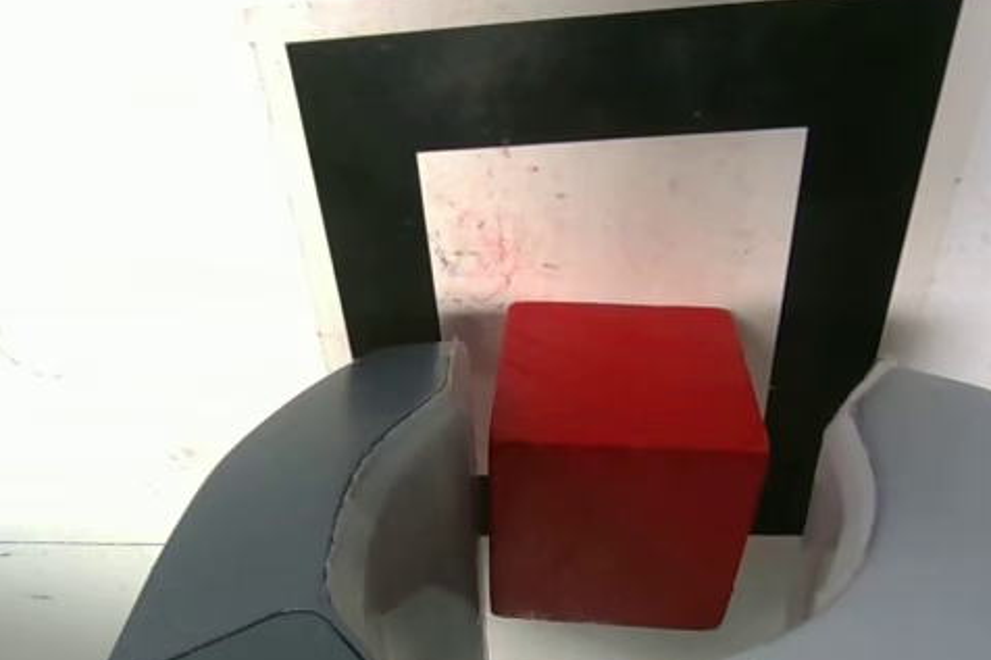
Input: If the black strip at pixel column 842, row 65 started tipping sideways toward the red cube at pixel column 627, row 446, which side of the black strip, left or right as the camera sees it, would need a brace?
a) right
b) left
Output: b
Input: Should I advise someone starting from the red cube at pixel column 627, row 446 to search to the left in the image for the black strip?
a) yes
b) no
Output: b
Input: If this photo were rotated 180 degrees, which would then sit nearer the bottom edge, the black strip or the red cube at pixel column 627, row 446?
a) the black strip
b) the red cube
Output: a
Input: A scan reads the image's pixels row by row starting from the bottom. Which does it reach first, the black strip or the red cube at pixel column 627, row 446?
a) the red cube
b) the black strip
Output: a
